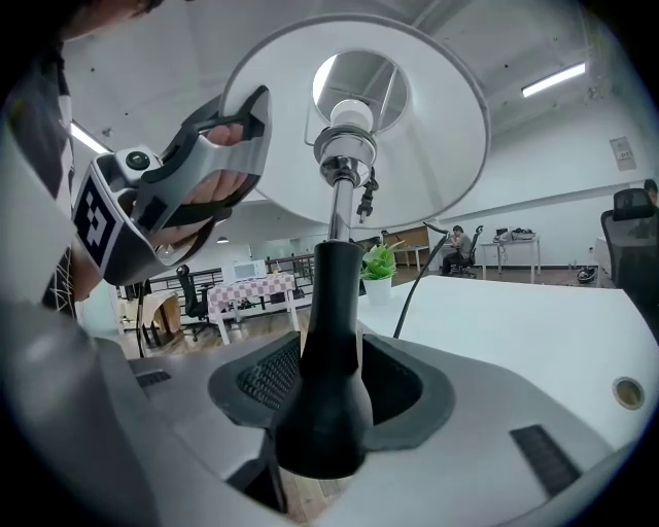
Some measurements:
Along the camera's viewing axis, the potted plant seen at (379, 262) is 54.9 centimetres out.
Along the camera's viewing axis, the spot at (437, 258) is 405.4 centimetres out.
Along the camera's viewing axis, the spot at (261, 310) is 276.8 centimetres out.
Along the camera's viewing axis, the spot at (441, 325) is 35.2 centimetres out.
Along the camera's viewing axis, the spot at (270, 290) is 176.6 centimetres out.
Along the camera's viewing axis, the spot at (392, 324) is 41.2 centimetres out.
